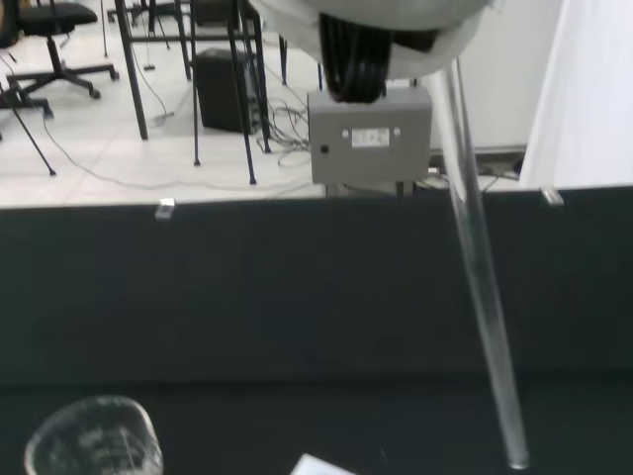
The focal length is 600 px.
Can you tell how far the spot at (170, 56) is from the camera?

It's about 4.27 m away.

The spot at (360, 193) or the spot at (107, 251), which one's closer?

The spot at (107, 251) is nearer.

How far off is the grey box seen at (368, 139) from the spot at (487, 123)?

Around 0.60 m.

